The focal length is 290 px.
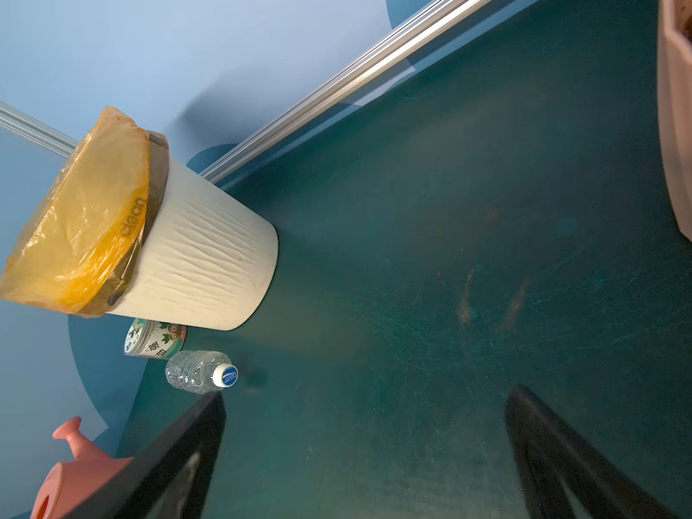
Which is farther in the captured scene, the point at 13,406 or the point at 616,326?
the point at 13,406

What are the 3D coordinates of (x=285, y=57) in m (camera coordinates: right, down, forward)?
(-0.102, -0.321, 0.483)

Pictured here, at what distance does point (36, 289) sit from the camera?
341 millimetres

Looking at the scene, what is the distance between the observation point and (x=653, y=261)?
219 millimetres

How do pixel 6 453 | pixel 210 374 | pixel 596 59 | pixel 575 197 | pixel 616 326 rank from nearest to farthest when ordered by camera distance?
pixel 616 326
pixel 575 197
pixel 596 59
pixel 210 374
pixel 6 453

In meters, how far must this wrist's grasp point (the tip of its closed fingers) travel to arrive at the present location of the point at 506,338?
0.22

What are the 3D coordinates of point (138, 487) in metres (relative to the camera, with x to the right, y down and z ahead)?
(-0.044, 0.045, 0.065)

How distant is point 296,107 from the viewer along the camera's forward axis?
551 mm

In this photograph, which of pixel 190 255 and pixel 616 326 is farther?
pixel 190 255

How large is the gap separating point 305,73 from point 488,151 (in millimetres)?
348

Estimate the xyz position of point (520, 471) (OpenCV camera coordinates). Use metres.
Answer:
(0.053, 0.059, 0.090)

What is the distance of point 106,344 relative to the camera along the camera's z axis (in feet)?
2.32

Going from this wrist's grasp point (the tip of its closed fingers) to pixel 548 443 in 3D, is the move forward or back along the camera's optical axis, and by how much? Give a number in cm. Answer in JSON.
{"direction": "back", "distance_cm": 2.0}

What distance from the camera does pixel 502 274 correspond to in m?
0.29

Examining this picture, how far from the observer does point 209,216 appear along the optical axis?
43.5 cm

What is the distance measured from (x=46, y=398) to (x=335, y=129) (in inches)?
30.90

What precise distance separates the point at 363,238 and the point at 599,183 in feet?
0.87

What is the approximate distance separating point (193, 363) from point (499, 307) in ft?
1.50

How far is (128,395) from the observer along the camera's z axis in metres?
0.72

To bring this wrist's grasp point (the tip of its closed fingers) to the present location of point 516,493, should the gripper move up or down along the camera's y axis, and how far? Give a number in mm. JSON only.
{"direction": "down", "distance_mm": 120}

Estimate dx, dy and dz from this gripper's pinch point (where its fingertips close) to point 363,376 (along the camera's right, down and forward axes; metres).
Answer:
(0.014, 0.079, 0.248)

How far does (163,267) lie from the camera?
1.325ft

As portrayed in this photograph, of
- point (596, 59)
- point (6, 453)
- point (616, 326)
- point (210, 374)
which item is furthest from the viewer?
point (6, 453)

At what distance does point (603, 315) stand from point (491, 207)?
0.446 ft

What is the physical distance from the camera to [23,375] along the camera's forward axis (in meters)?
0.61

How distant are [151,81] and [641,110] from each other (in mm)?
740

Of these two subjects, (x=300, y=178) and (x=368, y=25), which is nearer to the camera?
(x=368, y=25)
